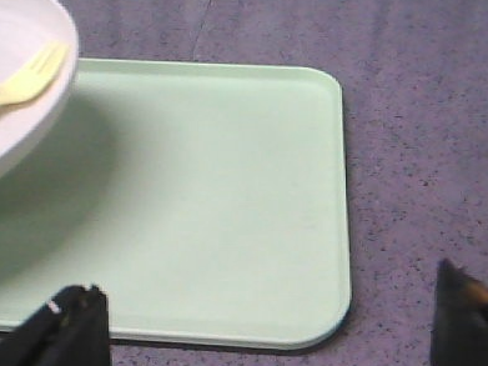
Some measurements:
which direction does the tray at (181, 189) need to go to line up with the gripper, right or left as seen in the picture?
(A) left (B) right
B

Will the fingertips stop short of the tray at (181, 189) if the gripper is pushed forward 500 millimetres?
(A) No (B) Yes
A

